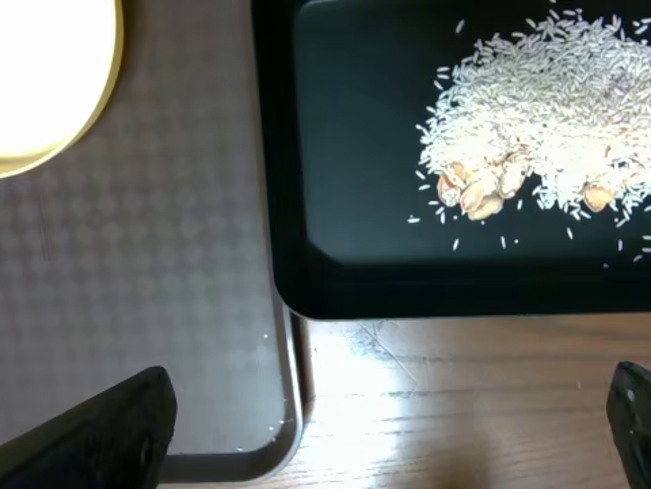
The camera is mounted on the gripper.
Operator: Please report the left/right offset of the black tray at (351, 53) from the gripper. Report lengths in cm. Say it as you would aloud.
Robot: Left by two centimetres.
Operator: Looking at the image, how far left or right of the fingertips is the yellow plate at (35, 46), in cm? Say it as you would aloud.
Robot: Left by twenty-one centimetres.
Operator: Compute the distance along the gripper's forward axis from the finger tips to the yellow plate. Report lengths in cm. Say it as you would aloud.
Robot: Twenty-one centimetres.
Operator: How far off is the black tray at (351, 53) from whoever took this picture, in cm? Say it as you would aloud.
Robot: Twenty-five centimetres.
